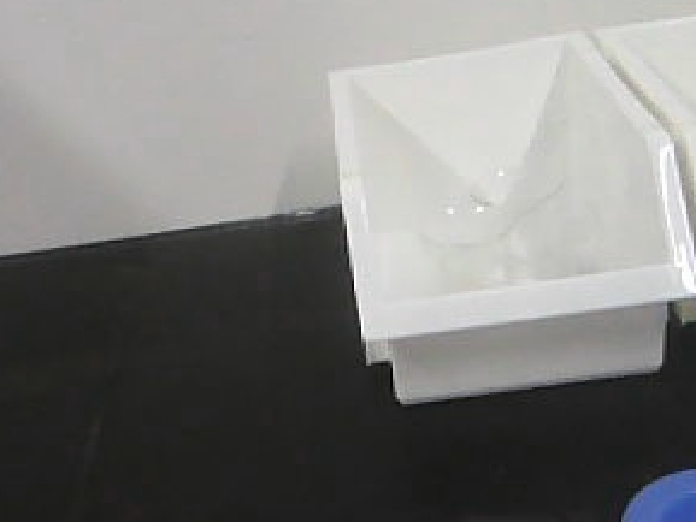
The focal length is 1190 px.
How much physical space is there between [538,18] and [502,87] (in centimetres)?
7.2

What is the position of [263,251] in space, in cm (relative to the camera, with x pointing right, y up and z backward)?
(-5.5, 0.6, -76.7)

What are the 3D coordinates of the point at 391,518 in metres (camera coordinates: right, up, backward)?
(0.019, -0.111, -0.511)

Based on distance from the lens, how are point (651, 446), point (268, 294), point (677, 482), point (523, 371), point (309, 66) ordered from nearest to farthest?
point (677, 482) < point (651, 446) < point (523, 371) < point (268, 294) < point (309, 66)

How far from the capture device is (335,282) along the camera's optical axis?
2.340 ft

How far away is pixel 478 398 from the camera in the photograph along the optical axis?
582 millimetres

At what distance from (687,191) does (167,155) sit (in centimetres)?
36.8

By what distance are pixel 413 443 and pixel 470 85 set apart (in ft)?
0.85

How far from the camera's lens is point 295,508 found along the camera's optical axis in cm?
52.7

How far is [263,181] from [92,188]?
0.12 meters

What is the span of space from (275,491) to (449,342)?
107mm

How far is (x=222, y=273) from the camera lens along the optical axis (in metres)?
0.75

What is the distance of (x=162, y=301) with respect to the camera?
725 mm

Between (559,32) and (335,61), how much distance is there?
144 millimetres

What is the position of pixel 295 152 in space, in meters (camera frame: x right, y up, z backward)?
(-0.036, 0.073, -0.801)

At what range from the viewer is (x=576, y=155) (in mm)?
670

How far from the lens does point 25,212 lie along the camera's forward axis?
31.90 inches

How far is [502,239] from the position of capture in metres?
0.67

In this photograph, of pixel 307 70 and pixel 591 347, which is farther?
pixel 307 70

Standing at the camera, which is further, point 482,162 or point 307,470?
point 482,162

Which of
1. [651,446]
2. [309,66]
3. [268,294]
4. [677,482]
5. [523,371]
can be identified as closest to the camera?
[677,482]

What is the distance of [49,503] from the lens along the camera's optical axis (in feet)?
1.81

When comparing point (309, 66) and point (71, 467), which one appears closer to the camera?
point (71, 467)
